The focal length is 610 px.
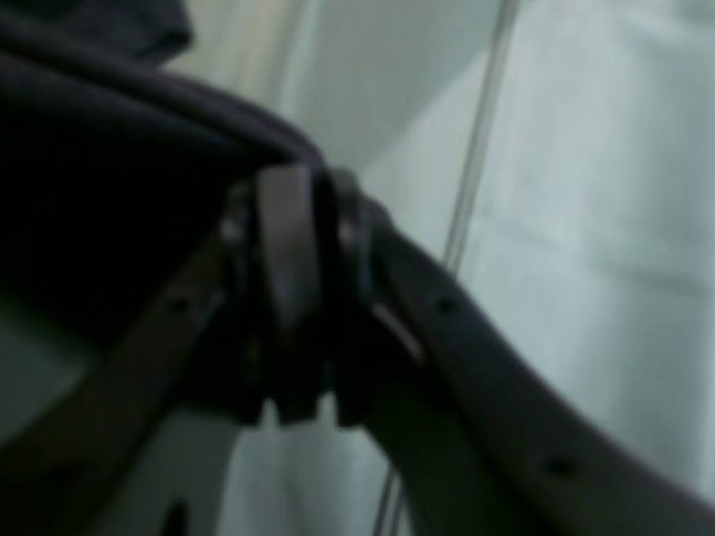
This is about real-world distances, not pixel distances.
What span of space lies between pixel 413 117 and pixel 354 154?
4.1cm

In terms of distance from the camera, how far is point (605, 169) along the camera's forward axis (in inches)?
13.95

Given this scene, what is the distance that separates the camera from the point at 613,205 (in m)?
0.351

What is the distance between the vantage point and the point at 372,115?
1.038 feet

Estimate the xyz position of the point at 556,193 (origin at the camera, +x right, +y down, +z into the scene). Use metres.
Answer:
(0.108, -0.041, 0.341)

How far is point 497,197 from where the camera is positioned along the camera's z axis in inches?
12.96

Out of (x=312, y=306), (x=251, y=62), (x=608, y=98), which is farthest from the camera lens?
(x=608, y=98)

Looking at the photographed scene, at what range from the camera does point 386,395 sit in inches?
3.59

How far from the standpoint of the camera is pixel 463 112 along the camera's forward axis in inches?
13.13

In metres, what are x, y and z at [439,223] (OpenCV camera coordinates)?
(0.041, -0.023, 0.316)

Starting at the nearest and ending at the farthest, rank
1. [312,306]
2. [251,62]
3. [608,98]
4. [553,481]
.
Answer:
[553,481] < [312,306] < [251,62] < [608,98]

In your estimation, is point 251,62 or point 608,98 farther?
point 608,98

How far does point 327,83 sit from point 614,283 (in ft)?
0.617

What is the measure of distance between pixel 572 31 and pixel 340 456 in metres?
0.279

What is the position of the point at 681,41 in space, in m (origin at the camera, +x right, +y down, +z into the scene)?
(0.203, -0.143, 0.393)

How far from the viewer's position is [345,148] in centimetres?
30.8

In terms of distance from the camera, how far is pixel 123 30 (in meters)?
0.284

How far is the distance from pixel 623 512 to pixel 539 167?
30.7 centimetres

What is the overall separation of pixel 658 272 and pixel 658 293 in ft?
0.040

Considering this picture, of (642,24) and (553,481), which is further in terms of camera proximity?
(642,24)

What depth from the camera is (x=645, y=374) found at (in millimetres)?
330

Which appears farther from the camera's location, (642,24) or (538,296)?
(642,24)

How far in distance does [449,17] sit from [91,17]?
0.626ft
